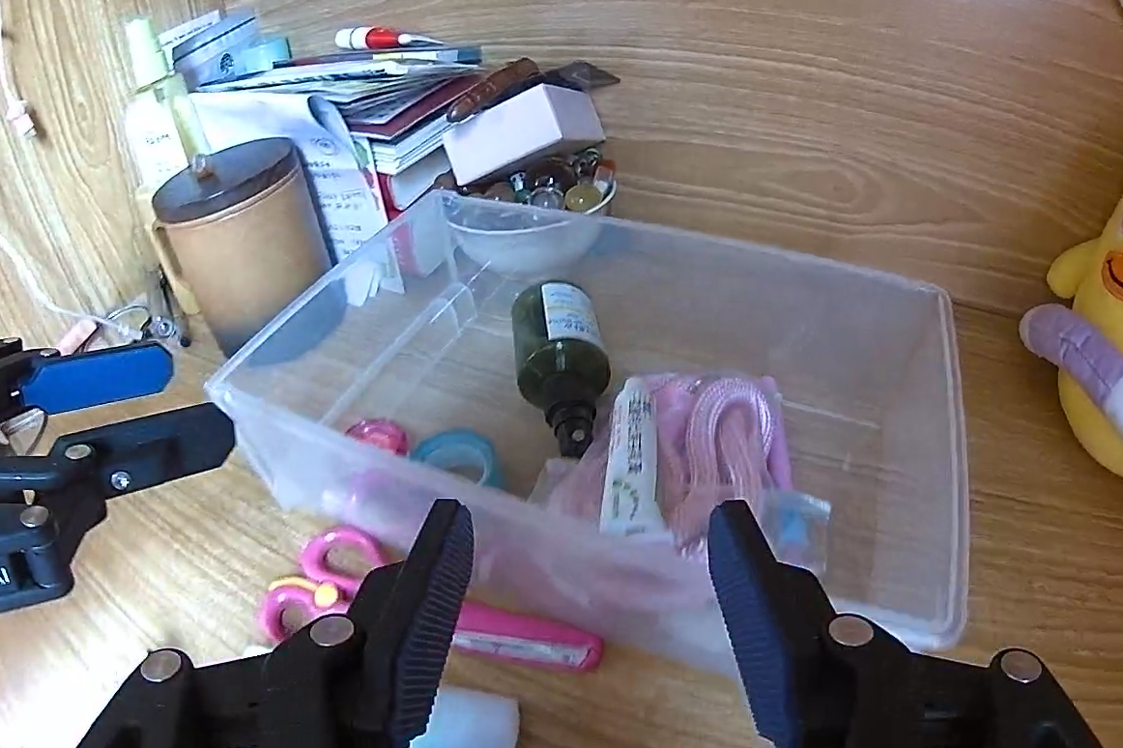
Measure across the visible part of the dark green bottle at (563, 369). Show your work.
Actual size ≈ 4.0 cm
Edge pixels: (516, 374), (609, 365)
Size in pixels = √((609 - 516)² + (374 - 365)²) = 93 px
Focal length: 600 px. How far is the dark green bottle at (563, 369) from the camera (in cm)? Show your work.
Depth = focal length × actual size / size in pixels = 600 × 4.0 / 93 = 25.8 cm
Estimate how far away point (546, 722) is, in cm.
17.5
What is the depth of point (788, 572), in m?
0.091
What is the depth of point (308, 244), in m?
0.306
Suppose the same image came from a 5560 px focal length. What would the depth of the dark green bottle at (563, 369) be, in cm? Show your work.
Depth = focal length × actual size / size in pixels = 5560 × 4.0 / 93 = 239.1 cm
